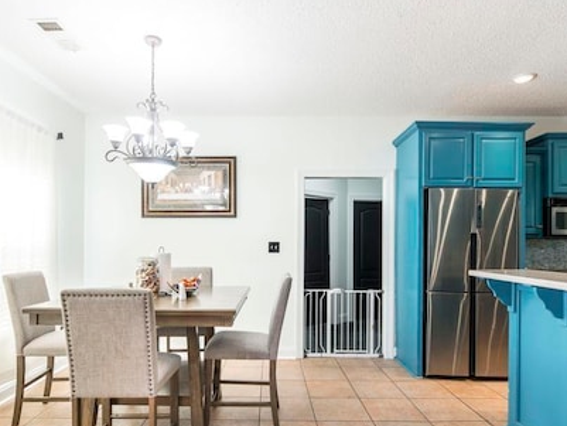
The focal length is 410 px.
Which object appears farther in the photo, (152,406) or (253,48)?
(253,48)

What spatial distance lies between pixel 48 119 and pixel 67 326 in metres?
2.45

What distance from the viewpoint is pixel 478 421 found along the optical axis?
2.71 meters

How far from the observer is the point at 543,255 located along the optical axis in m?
4.26

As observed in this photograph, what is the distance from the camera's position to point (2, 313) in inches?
112

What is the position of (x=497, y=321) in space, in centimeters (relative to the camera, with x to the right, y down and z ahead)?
(187, 96, 362)

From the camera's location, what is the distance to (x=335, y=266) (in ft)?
21.1

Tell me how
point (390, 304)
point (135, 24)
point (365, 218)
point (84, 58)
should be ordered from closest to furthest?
point (135, 24)
point (84, 58)
point (390, 304)
point (365, 218)

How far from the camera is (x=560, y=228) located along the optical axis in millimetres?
3992

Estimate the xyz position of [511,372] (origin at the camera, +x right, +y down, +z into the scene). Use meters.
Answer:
(1.44, 1.02, 2.59)

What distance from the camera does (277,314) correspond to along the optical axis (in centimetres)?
255

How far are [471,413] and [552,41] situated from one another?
100 inches

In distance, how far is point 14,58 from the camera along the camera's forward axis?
3004 millimetres

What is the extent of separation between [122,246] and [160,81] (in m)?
1.76

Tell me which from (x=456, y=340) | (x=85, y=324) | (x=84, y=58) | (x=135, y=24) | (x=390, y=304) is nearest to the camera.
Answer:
(x=85, y=324)

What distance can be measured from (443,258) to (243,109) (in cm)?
234

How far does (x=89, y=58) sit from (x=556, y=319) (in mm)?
3399

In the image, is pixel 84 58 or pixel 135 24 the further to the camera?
pixel 84 58

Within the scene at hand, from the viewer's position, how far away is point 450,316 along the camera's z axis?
11.9 feet

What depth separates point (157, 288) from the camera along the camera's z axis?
2.71 m

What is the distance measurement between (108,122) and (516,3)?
142 inches

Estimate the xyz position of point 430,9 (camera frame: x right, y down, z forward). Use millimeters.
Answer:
(823, -1136, 2426)

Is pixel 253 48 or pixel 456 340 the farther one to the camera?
pixel 456 340
